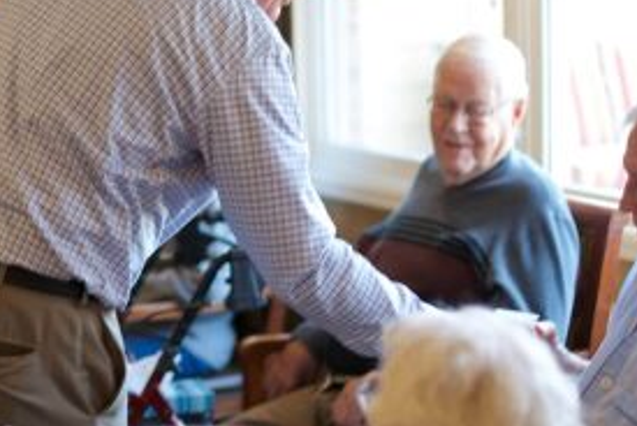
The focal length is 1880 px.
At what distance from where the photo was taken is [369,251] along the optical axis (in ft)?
12.8

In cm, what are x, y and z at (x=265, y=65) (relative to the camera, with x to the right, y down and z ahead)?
(-8, -21, 269)

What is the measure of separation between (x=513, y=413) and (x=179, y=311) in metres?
2.58

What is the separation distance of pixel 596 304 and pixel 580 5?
3.05ft

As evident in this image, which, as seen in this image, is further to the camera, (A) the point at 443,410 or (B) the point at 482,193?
(B) the point at 482,193

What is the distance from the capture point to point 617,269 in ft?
12.2

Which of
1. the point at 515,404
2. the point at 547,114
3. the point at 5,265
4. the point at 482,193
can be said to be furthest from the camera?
the point at 547,114

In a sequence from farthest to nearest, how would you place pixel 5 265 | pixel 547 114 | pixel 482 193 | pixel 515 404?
1. pixel 547 114
2. pixel 482 193
3. pixel 5 265
4. pixel 515 404

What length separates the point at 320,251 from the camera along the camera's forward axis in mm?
2728

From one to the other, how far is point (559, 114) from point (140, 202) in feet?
6.18

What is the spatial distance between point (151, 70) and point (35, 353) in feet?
1.47

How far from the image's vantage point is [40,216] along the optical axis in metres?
2.68

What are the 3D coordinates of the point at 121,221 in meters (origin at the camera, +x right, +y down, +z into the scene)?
(-0.29, 0.01, 2.74)

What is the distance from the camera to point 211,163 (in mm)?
2702

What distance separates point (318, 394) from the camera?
3774 mm

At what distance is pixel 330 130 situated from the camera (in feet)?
17.7

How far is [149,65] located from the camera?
2663mm

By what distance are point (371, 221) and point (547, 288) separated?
1.57 m

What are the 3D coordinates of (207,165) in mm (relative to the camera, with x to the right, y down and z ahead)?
(-162, -69, 2735)

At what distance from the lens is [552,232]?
11.9 feet

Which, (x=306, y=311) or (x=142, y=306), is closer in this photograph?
(x=306, y=311)

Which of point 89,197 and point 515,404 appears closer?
point 515,404

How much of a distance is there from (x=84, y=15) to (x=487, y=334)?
1.03 meters
